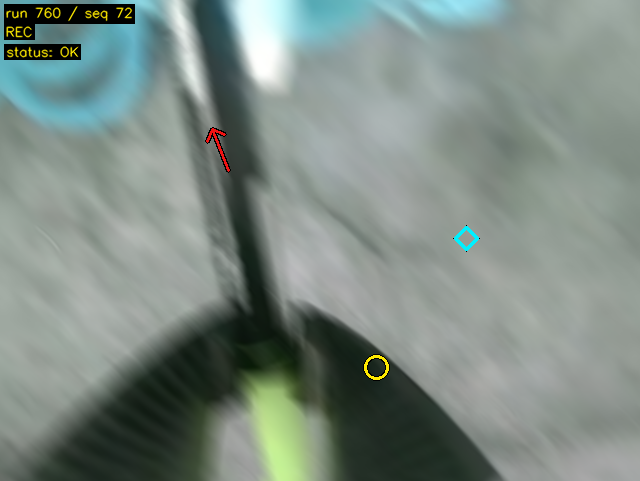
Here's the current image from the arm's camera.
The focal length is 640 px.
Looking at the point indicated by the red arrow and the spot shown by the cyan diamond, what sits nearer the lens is the point indicated by the red arrow.
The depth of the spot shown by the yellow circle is 11.4 cm.
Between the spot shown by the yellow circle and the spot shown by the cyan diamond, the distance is 9.8 cm.
